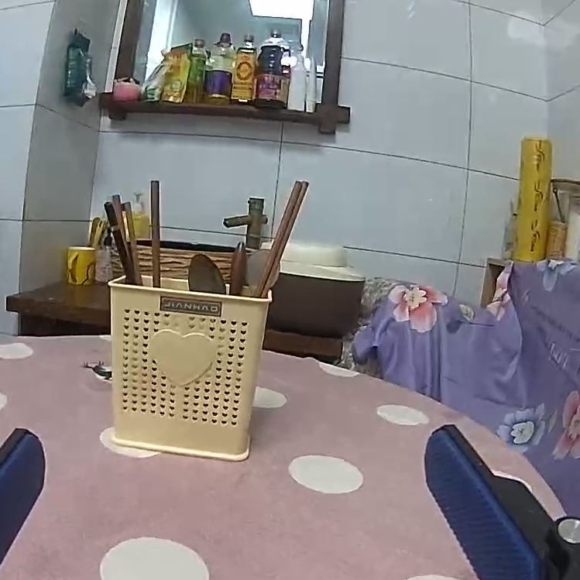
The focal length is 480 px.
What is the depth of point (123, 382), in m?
0.420
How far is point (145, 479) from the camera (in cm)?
37.5
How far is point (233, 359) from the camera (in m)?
0.408
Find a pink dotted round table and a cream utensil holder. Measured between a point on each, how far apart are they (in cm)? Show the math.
Pink dotted round table: at (158, 571), depth ≈ 26.3 cm
Cream utensil holder: at (187, 367), depth ≈ 41.1 cm
Offset across the image ≈ 11.2 cm
Depth offset = 41.1 − 26.3 = 14.8 cm
Straight-line distance = √(offset across the image² + depth offset²) = √(11.2² + 14.8²) = 18.6 cm
